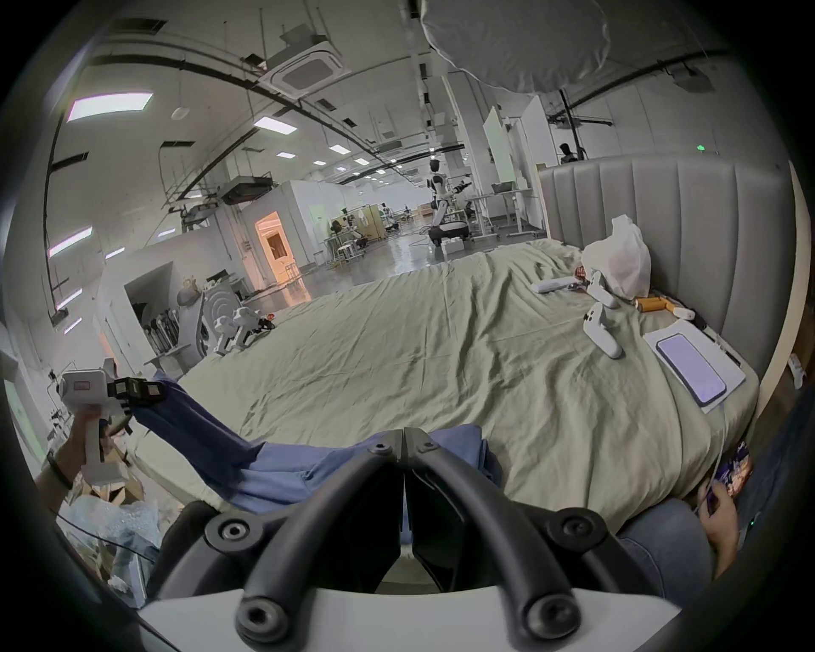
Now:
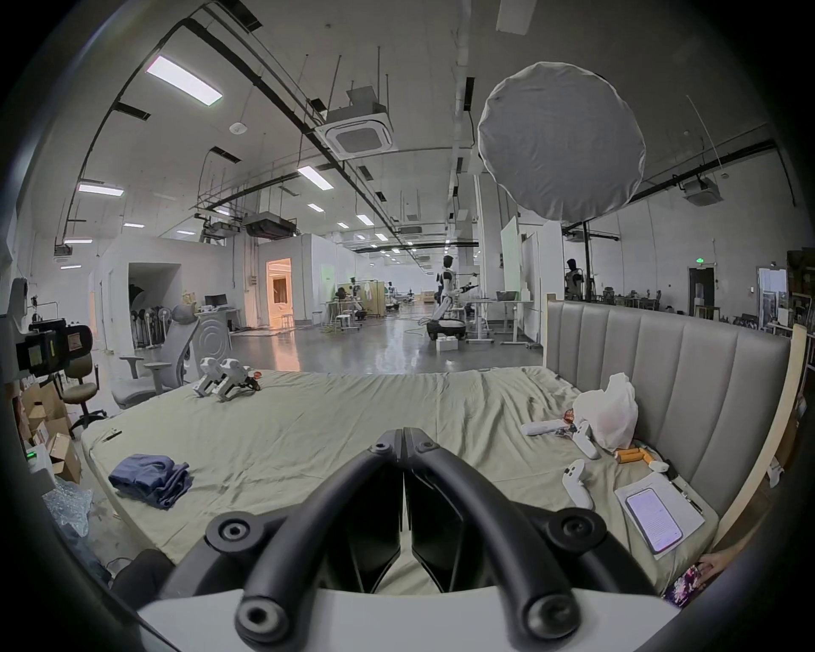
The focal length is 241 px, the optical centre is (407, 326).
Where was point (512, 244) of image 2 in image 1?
[497, 136]
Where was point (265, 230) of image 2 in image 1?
[243, 194]
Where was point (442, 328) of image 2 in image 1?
[444, 232]
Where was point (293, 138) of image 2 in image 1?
[239, 98]
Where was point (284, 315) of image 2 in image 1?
[287, 267]
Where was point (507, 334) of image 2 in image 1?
[511, 227]
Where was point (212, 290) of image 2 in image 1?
[211, 271]
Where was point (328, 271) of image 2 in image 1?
[317, 210]
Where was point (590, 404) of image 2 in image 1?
[598, 252]
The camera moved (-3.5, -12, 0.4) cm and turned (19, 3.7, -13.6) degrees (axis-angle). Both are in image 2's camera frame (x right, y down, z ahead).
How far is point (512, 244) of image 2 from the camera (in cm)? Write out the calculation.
Match in image 1: (497, 136)
Lens distortion: too large to triangulate
Estimated depth ≈ 384.0 cm
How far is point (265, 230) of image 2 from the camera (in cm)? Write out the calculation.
Match in image 1: (243, 194)
Lens distortion: too large to triangulate
Estimated depth ≈ 606.7 cm
